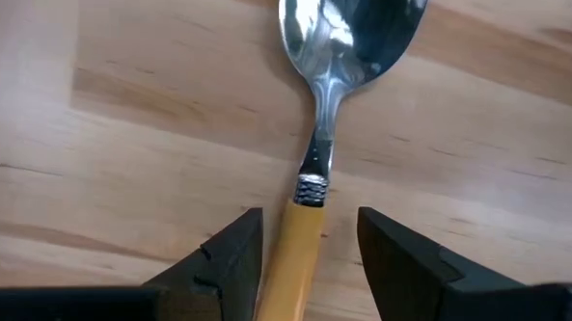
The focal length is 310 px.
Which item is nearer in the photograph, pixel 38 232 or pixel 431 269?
pixel 431 269

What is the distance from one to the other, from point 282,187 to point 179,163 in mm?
34

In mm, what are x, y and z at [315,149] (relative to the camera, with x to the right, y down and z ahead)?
(9, -3, 99)

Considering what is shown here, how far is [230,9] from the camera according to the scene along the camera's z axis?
8.9 cm

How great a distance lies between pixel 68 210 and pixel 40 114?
30 millimetres

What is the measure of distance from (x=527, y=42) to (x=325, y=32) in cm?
7.0

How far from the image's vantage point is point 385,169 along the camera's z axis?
10.9 centimetres

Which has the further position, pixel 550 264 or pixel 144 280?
pixel 550 264

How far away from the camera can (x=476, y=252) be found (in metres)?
0.122

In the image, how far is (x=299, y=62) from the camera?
0.300ft

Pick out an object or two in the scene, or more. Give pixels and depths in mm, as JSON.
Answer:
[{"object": "spoon", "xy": [350, 31], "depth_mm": 90}]

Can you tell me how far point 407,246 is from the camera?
0.075 m

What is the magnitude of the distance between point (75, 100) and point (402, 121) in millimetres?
101

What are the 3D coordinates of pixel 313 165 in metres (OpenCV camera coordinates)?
(0.009, 0.002, 0.100)

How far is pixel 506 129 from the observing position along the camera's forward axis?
4.38 inches

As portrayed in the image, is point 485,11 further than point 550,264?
No

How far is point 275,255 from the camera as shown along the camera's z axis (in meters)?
0.105

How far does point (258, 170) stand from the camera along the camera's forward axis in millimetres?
102
